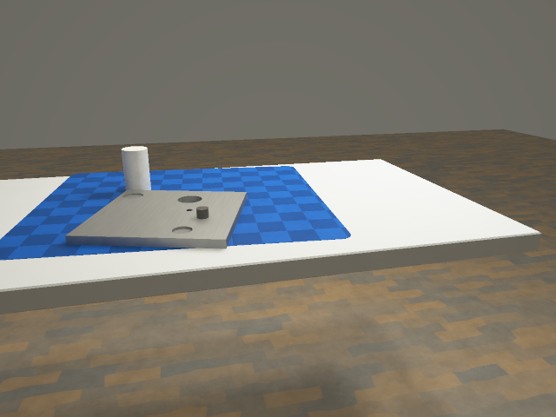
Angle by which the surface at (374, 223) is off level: 0°
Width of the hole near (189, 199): 3.9 cm
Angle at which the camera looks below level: 19°
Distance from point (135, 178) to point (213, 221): 22.9 cm
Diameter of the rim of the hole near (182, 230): 2.8 cm
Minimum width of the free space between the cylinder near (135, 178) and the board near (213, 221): 0.5 cm
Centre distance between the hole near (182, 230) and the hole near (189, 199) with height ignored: 13.9 cm
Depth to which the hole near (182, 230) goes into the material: 0.4 cm
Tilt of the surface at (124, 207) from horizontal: 0°
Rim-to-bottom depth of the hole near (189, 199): 1.0 cm
